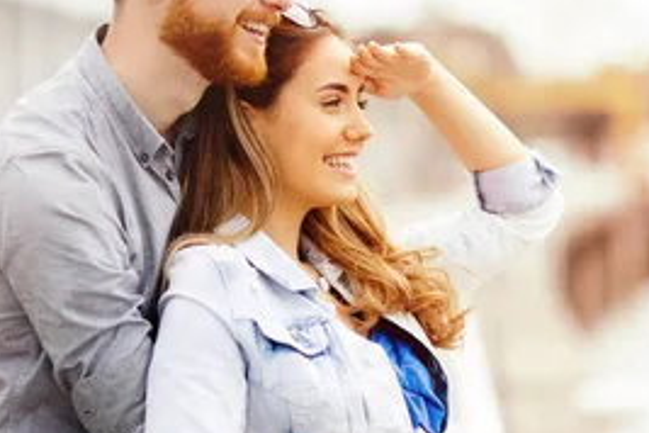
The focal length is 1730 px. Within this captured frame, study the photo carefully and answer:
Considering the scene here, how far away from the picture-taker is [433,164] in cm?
7004

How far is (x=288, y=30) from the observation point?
2.36 metres

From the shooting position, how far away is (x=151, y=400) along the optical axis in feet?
7.01

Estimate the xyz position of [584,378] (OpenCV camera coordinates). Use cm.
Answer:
(276, 172, 1823)

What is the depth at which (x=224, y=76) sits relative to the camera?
2.34 m

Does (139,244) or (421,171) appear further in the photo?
(421,171)

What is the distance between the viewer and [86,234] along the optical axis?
7.38 ft

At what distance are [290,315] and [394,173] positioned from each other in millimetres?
62914

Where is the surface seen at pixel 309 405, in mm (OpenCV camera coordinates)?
(-18, 238, 2191)

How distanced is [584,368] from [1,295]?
17.3 m

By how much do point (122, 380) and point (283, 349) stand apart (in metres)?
0.21

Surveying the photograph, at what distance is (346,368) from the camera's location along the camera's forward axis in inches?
88.9

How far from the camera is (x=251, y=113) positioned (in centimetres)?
237

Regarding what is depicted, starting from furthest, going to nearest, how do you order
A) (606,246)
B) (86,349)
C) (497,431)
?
(606,246) > (497,431) > (86,349)

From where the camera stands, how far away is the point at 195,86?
95.8 inches

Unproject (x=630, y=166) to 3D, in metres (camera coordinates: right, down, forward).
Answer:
(12.55, -2.05, 70.39)

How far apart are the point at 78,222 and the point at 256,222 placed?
0.23 metres

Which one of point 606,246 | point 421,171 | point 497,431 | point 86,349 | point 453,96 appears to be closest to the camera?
point 86,349

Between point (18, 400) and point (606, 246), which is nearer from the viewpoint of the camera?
point (18, 400)

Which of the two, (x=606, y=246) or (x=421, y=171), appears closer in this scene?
(x=606, y=246)

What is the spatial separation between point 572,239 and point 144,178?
50.1 metres

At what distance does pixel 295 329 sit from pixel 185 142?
39cm

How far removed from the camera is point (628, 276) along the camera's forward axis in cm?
6418
